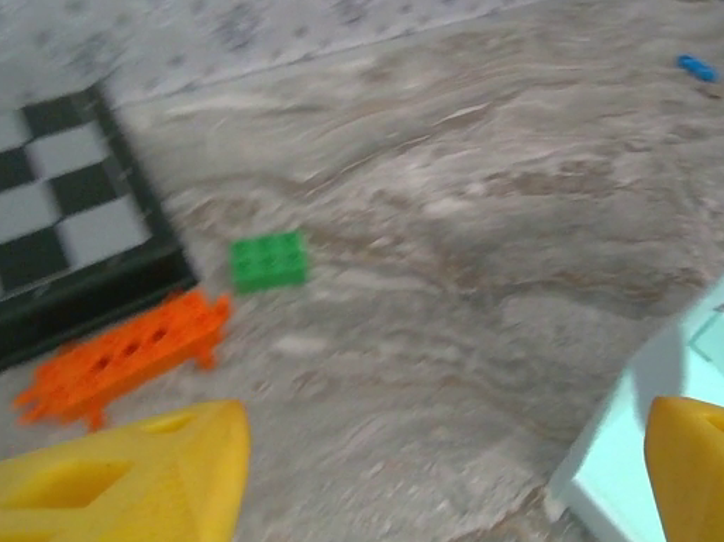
1. Does a rightward nudge carry the checkered board at x=82, y=251 away from the centre or toward the centre of the image?
toward the centre
2. To line up the gripper with the green brick at x=269, y=261, which way, right or left, should the gripper be moved in the camera's view?
left
